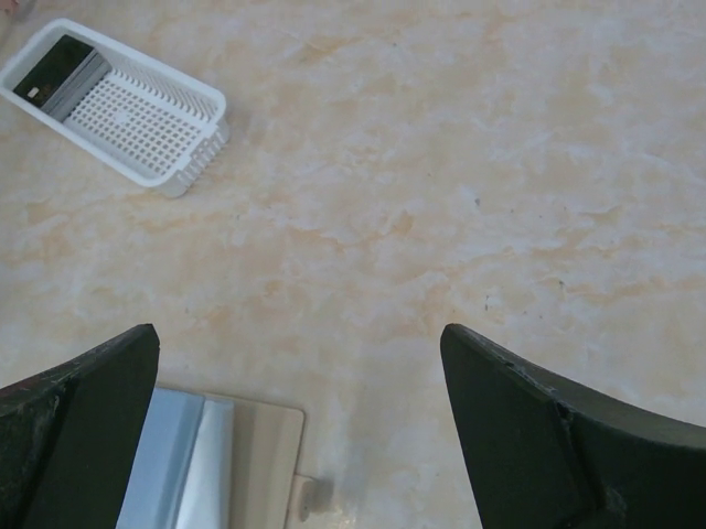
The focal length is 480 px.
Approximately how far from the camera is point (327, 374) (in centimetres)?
33.7

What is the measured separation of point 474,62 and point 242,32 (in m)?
0.237

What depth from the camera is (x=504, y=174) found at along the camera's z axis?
1.233 feet

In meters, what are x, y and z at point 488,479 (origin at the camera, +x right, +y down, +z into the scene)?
(0.031, 0.050, 0.113)

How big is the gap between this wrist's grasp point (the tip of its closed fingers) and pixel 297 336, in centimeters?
20.7

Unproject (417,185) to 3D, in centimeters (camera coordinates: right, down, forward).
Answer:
(5.0, -6.2, 38.4)

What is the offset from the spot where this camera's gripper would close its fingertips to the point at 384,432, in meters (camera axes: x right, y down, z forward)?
(0.037, 0.089, 0.168)

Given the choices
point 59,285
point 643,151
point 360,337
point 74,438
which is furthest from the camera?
point 59,285

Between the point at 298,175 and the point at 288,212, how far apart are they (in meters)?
0.035

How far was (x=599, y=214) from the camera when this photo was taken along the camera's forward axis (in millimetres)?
353

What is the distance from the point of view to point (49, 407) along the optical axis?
0.080 meters

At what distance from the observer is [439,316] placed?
1.119ft

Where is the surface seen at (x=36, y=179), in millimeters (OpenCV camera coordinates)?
(-320, -87, 454)

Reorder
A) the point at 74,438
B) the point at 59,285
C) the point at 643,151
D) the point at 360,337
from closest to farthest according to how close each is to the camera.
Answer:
the point at 74,438 → the point at 360,337 → the point at 643,151 → the point at 59,285

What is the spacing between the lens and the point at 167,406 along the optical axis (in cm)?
33.4

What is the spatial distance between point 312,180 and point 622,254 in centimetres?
23.4

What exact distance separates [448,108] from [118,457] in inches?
14.61

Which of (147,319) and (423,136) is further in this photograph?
(423,136)

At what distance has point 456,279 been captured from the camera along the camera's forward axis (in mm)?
350

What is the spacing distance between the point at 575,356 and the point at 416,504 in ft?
0.453

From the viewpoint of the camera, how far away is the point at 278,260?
1.237 ft

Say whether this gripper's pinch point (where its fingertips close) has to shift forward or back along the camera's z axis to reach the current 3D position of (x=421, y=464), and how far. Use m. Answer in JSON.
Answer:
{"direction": "forward", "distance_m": 0.158}

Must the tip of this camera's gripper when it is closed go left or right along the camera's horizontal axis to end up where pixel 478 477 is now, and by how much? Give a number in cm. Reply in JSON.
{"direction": "right", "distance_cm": 4.8}

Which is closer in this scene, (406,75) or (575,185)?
(575,185)

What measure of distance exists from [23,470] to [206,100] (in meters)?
0.392

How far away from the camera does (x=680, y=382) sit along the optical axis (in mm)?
304

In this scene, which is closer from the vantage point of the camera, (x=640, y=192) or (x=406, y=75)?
(x=640, y=192)
